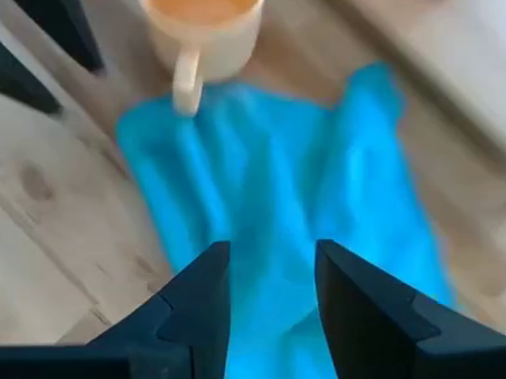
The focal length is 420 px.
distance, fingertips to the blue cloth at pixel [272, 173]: 0.219 meters
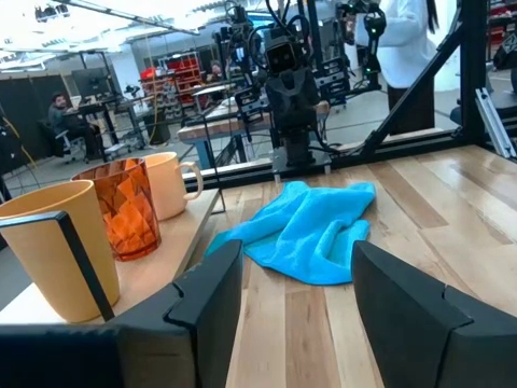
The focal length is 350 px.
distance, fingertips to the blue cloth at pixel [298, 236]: 0.370 meters
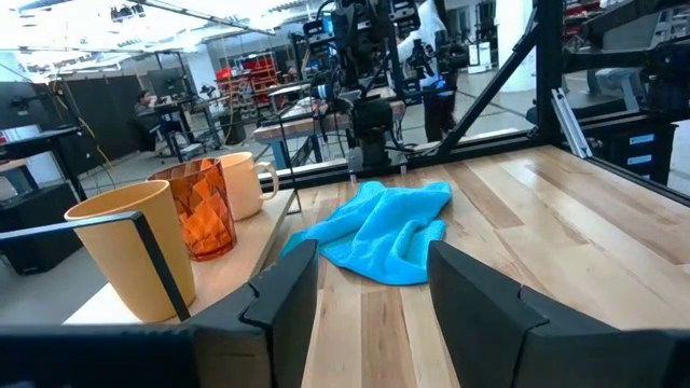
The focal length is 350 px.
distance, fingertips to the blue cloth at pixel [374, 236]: 0.370 meters
